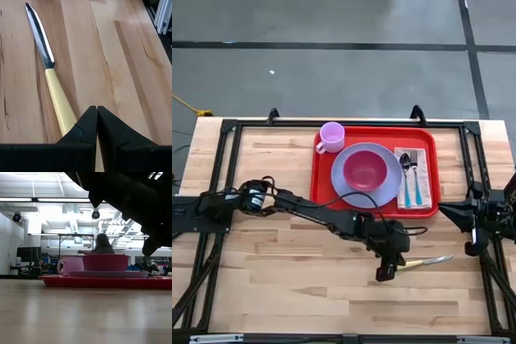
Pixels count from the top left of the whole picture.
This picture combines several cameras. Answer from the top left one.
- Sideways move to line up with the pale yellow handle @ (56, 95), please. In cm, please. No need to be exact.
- left by 4 cm
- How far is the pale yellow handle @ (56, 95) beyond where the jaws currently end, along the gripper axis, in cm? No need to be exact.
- 5 cm
